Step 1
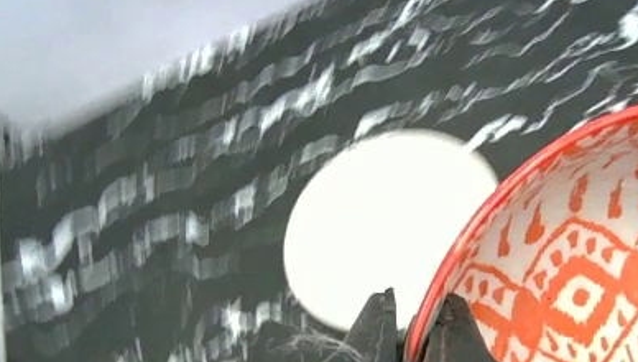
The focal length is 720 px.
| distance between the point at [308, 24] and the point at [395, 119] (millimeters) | 137 |
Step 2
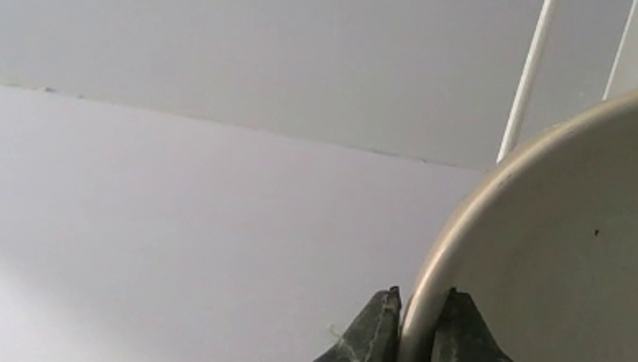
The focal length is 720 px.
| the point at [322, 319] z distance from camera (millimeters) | 691 |
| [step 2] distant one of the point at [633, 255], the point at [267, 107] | point at [267, 107] |
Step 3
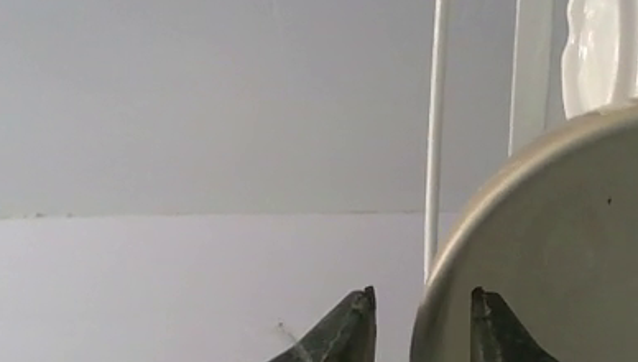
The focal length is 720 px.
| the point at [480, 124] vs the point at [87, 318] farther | point at [87, 318] |
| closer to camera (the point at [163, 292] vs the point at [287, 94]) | point at [287, 94] |
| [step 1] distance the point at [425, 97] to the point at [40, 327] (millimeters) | 301 |
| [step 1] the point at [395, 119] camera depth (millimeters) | 491 |
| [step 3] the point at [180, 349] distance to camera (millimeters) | 725 |
